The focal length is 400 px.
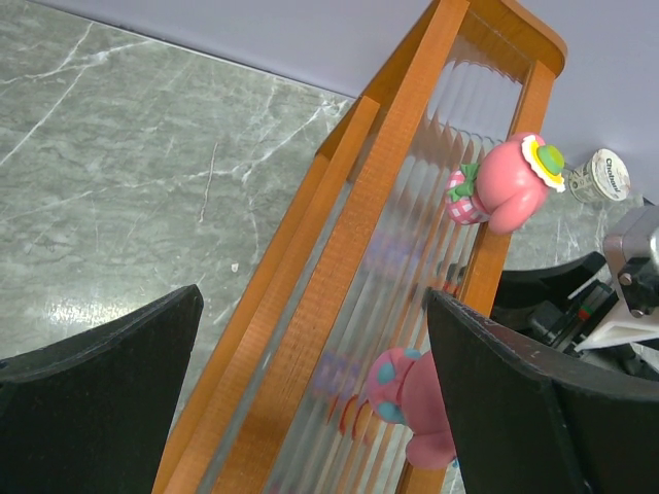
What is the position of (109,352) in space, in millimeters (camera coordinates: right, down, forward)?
(-48, 23, 89)

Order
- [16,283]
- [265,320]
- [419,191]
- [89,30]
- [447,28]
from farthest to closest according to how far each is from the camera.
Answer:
[89,30] > [16,283] > [265,320] > [447,28] > [419,191]

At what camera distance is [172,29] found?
20.06 inches

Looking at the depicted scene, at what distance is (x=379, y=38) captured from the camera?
507 mm

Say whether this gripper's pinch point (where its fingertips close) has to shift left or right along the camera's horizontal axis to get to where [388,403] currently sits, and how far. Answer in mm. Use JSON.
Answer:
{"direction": "right", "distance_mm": 34}

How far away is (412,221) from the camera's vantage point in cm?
24.1

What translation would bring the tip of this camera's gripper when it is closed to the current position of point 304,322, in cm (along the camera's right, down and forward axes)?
(-0.6, 1.7, 4.4)

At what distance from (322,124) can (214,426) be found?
1.369 ft

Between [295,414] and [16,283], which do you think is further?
[16,283]

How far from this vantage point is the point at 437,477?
0.651 feet

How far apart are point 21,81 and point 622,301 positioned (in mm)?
581

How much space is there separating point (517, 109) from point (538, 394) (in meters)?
0.270

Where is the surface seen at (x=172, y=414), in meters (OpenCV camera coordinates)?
(-0.049, 0.052, 0.125)

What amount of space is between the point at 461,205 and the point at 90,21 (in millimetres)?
503

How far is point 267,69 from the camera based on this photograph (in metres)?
0.560

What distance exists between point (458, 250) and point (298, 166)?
1.095 feet

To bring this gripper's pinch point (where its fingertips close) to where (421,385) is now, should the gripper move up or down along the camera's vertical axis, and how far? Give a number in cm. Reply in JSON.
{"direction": "down", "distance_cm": 3.8}

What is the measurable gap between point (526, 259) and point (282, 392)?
581 millimetres

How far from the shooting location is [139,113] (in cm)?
47.6

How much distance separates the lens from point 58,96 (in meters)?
0.448

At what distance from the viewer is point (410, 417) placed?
16.5 centimetres

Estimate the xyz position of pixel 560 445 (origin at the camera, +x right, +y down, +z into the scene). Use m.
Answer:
(0.037, 0.031, 0.064)

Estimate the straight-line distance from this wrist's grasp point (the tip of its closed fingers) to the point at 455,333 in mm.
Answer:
54

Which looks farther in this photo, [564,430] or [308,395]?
[308,395]

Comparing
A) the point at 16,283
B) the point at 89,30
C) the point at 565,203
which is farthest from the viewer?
the point at 565,203

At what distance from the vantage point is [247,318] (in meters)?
0.359

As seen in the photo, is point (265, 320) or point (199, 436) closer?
point (199, 436)
